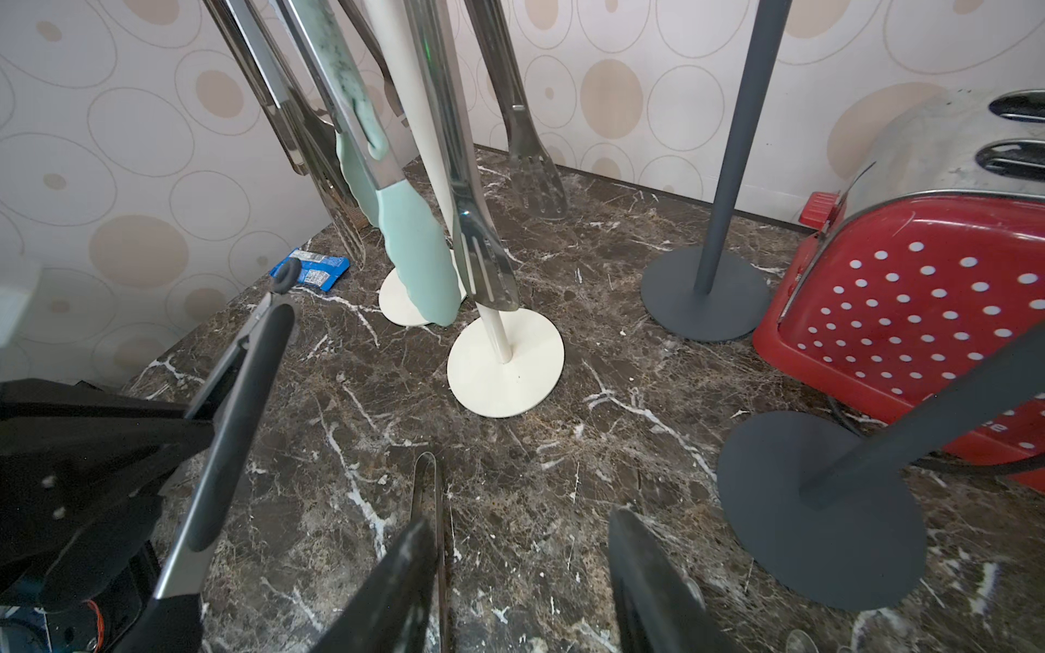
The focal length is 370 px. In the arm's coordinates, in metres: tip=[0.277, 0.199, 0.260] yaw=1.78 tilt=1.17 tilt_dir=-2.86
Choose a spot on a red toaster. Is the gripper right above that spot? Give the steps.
Red toaster: at (912, 284)
Going straight down, the gripper lands at: (577, 614)
Offset right in the picture ~ 0.241 m
Offset up in the picture ~ 0.151 m
Picture right, in the arm's axes = (cos(yaw), sin(yaw)) = (cos(1.78), sin(1.78)) = (-0.208, 0.978)
Picture up, in the arm's axes = (-sin(yaw), cos(yaw)) = (-0.978, -0.208)
Move = offset right * picture right + offset up * picture up = 0.241 * (-0.208, 0.978) + 0.151 * (-0.978, -0.208) = (-0.198, 0.204) m
Target = tip + move = (0.277, 0.199) + (-0.198, 0.204) = (0.079, 0.403) m
Length of the move = sqrt((-0.198)**2 + 0.204**2) = 0.284 m
Lined up (within 0.02 m)? 0.284 >= 0.02, so no
